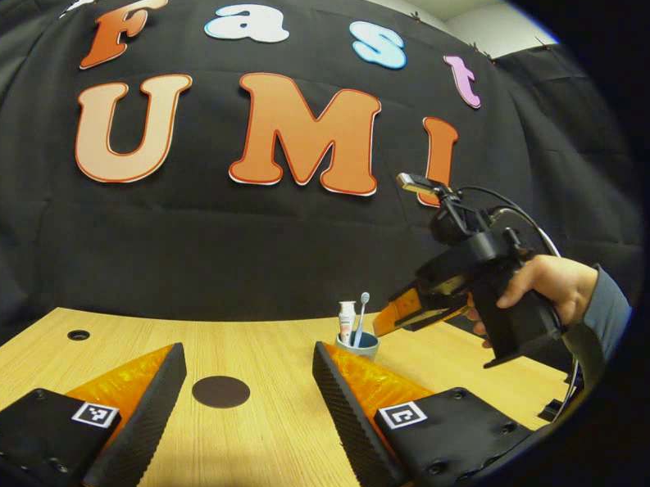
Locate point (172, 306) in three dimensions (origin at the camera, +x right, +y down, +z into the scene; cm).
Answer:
(-38.6, 19.4, 57.8)

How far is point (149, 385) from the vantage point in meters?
0.078

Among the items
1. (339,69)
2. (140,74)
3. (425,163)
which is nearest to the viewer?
(140,74)

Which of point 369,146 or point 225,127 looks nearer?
point 225,127

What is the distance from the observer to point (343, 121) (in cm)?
64.1

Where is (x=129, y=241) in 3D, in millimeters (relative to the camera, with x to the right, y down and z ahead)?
(-463, -3, 498)

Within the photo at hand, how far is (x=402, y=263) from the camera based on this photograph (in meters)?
0.840

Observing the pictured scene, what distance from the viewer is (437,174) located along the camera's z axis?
785mm

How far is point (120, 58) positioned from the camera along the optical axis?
362mm

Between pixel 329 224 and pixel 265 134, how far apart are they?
310 mm

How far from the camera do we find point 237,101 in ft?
1.745

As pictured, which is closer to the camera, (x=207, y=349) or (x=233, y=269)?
(x=207, y=349)

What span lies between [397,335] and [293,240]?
0.438m

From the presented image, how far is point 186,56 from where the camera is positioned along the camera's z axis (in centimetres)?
44.3

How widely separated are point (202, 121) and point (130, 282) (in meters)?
0.500

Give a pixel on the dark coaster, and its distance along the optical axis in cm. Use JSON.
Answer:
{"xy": [220, 391], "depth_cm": 37.2}

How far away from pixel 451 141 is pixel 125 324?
1.200 meters

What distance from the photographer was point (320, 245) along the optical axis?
2.319ft
